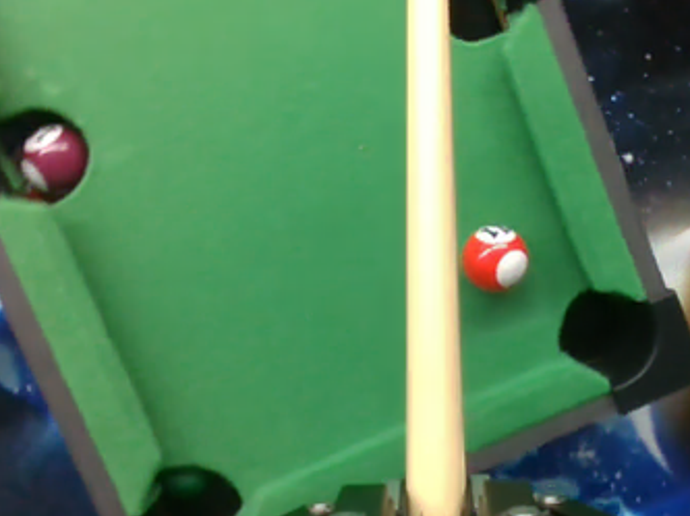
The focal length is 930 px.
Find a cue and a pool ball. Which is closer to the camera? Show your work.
Cue: at (434, 415), depth ≈ 16.6 cm
Pool ball: at (494, 260), depth ≈ 34.5 cm
Comparison: 16.6 < 34.5
Closer to the camera: cue
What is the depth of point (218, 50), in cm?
35.0
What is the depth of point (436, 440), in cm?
16.4
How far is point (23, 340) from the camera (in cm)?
33.1
